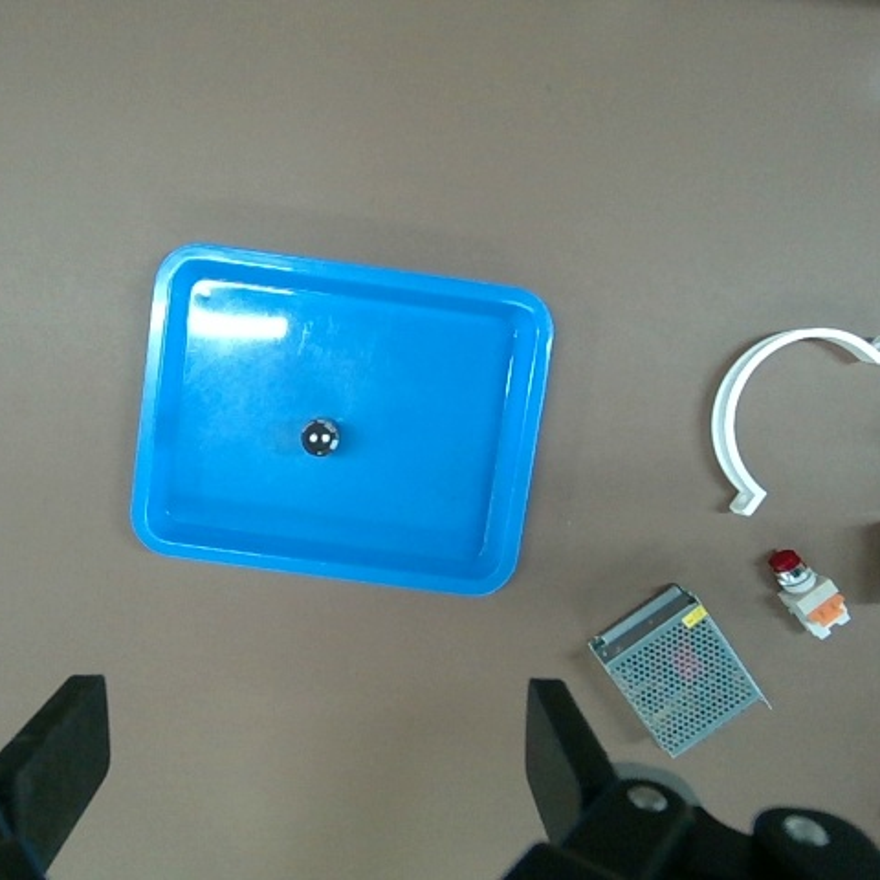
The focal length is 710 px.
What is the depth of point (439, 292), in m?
0.591
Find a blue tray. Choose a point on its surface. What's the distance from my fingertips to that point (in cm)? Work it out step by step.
Where the fingertips would meet: pixel (316, 716), depth ≈ 16.4 cm
Blue tray: pixel (285, 358), depth ≈ 62.2 cm
Ahead = object depth - fingertip depth = 62.2 - 16.4 = 45.8 cm
Right of the fingertips ≈ -5.6 cm
Down from the fingertips ≈ -14.0 cm
Distance = √(ahead² + right² + down²) = √(45.8² + (-5.6)² + (-14.0)²) = 48.2 cm
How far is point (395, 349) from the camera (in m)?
0.623
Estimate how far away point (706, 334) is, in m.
0.627
